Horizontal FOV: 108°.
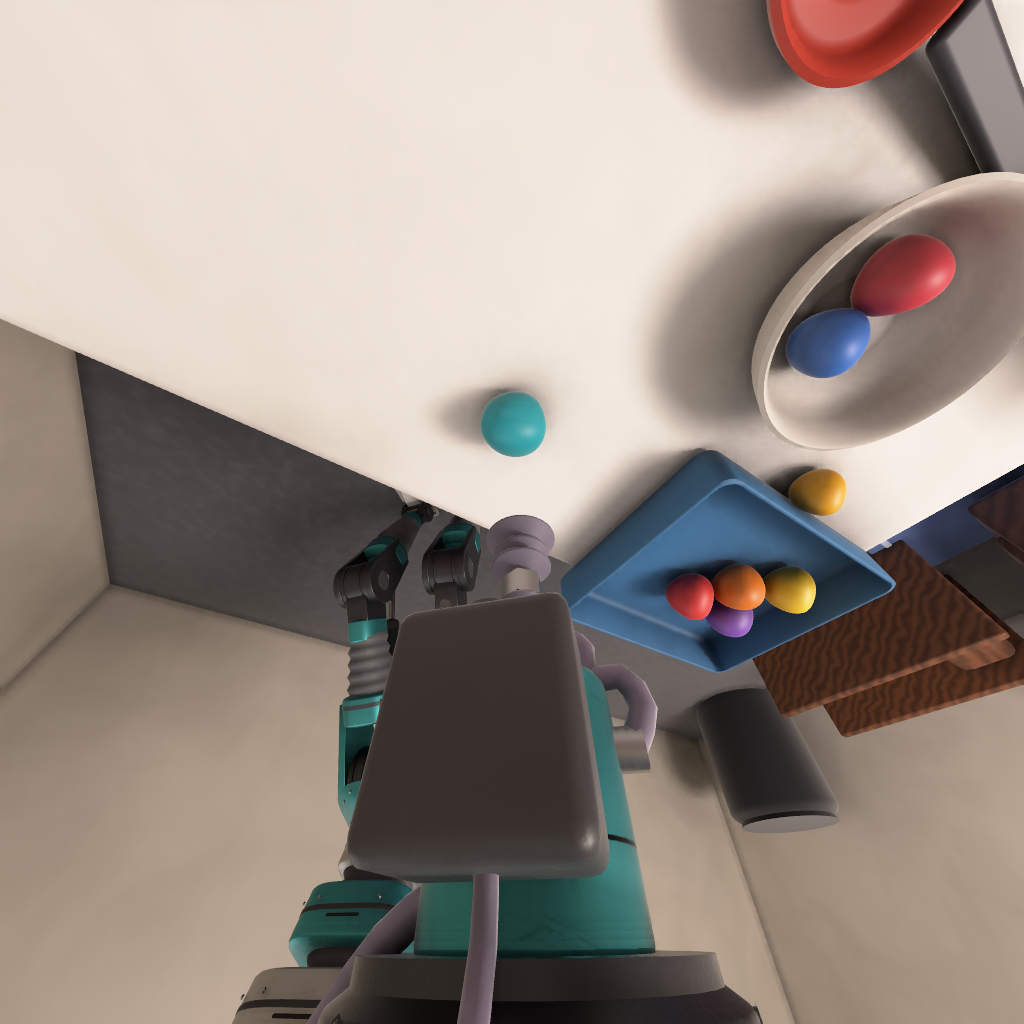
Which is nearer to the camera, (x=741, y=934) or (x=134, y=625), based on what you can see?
(x=134, y=625)

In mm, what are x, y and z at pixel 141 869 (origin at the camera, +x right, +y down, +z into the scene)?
(-1098, 1060, 1096)

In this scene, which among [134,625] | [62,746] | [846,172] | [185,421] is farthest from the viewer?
[134,625]

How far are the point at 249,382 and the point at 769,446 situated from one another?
29.1 centimetres

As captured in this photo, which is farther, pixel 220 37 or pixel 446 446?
pixel 446 446

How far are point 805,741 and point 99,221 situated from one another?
10.259 feet

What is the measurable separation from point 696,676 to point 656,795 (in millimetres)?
812

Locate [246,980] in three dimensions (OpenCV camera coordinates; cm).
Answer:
(-76.7, 135.3, 106.8)

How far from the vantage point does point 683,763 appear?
97.76 inches

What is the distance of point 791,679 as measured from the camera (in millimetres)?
1425

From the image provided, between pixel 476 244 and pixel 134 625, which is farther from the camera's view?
pixel 134 625

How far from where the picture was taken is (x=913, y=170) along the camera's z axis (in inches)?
5.52

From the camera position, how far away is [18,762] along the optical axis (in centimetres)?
110.5

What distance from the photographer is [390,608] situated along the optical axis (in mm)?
902

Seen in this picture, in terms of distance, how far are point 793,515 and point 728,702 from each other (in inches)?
96.18

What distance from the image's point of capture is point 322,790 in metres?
1.426

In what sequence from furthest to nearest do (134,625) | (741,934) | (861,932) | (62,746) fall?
1. (741,934)
2. (861,932)
3. (134,625)
4. (62,746)

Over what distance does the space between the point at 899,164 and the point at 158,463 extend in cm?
156.4

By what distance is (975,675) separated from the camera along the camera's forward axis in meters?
1.313

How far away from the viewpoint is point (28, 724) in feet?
3.806

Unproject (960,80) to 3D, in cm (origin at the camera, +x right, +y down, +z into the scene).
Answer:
(14.0, -13.5, 11.6)

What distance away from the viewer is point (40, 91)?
126 millimetres

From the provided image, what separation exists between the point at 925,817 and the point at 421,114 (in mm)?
2914
